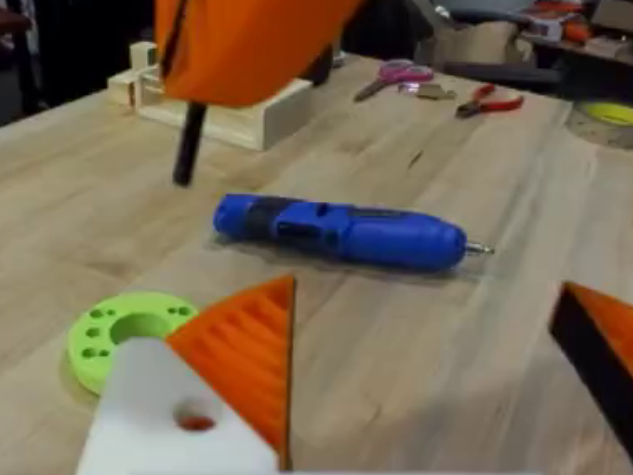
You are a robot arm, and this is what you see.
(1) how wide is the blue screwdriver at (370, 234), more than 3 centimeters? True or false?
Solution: True
